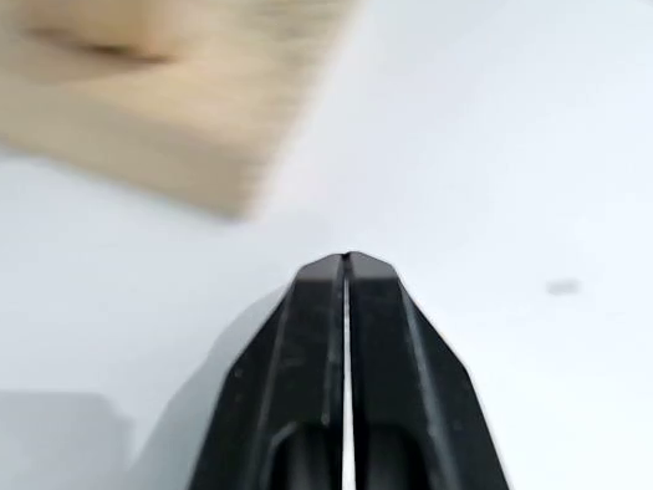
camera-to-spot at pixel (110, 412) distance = 76 millimetres
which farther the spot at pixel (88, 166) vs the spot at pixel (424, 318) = the spot at pixel (88, 166)
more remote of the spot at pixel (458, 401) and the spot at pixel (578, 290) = the spot at pixel (578, 290)
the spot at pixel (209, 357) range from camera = 83 millimetres
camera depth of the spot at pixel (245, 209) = 104 millimetres
